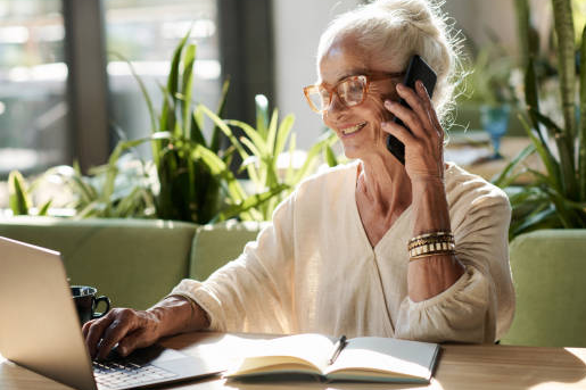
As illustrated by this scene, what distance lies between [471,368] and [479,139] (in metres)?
3.25

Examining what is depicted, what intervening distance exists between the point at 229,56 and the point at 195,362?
436cm

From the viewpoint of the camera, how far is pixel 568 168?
99.1 inches

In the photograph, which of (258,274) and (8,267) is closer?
(8,267)

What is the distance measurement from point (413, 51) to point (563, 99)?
0.94 metres

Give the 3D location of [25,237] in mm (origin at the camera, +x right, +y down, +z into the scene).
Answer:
(-832, 131, 2619)

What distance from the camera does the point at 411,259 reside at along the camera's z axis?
1577 mm

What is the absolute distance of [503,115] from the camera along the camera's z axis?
13.4ft

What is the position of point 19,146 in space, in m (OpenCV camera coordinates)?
(-1.33, -0.24, 4.12)

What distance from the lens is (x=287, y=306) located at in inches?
78.9

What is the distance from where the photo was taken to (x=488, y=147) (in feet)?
12.1

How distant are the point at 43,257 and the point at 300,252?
2.90 feet

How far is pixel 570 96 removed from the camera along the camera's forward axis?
2.58m

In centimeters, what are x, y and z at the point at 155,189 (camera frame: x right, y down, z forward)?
(-47, -2, 291)

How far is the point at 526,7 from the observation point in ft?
13.6

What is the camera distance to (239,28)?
5.60 m

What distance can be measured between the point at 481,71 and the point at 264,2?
1.75 meters

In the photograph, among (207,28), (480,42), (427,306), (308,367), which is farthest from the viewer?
(480,42)

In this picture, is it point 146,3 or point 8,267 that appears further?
point 146,3

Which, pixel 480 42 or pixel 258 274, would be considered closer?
pixel 258 274

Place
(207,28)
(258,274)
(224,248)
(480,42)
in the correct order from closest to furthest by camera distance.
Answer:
(258,274), (224,248), (207,28), (480,42)

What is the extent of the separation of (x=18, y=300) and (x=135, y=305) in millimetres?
1190

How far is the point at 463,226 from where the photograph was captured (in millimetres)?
1692
